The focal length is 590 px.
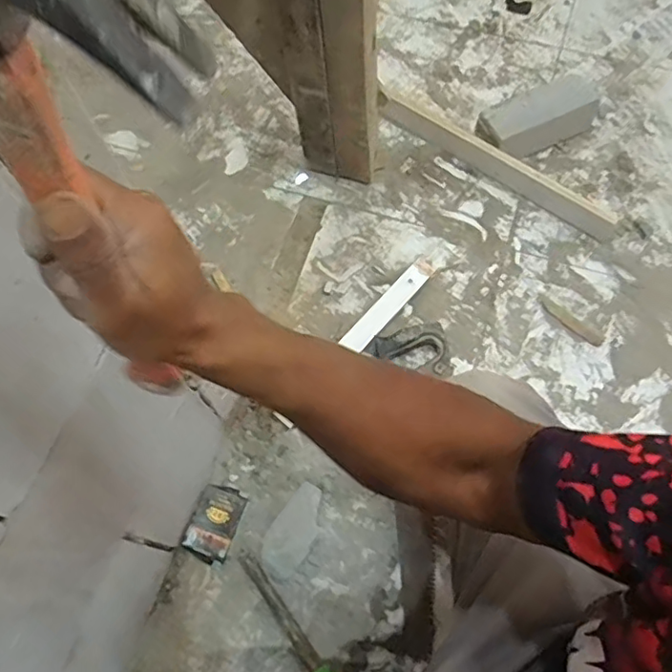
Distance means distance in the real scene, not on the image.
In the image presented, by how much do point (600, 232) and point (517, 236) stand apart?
5.35 inches

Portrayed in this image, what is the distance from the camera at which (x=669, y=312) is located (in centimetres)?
93.7

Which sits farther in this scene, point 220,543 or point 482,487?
point 220,543

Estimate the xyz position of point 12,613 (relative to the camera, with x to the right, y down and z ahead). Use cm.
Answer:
(-26.1, 22.4, 47.6)

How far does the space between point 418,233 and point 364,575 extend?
21.90 inches

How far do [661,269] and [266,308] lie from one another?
64.9 cm

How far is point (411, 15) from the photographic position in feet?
3.99

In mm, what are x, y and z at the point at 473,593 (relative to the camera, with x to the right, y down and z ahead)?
(126, 235, 538)

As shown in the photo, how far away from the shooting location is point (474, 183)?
1.05 metres

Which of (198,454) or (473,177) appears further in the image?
(473,177)

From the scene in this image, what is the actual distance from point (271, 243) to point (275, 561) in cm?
51.7

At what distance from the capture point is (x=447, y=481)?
1.234 ft

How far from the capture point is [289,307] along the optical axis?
97.1 centimetres

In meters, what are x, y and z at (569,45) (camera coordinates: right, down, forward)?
(0.464, -0.577, 1.169)

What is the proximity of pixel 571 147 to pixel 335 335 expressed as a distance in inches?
21.97

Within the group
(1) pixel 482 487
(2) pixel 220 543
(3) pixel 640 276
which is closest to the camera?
(1) pixel 482 487

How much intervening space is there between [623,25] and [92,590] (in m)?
1.34

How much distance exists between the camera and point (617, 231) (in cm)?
98.9

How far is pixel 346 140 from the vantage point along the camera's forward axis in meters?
0.97

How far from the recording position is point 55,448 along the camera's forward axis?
1.590 ft

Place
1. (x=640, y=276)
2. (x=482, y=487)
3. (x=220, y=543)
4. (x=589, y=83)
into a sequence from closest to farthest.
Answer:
(x=482, y=487)
(x=220, y=543)
(x=640, y=276)
(x=589, y=83)

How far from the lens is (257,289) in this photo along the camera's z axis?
984 millimetres
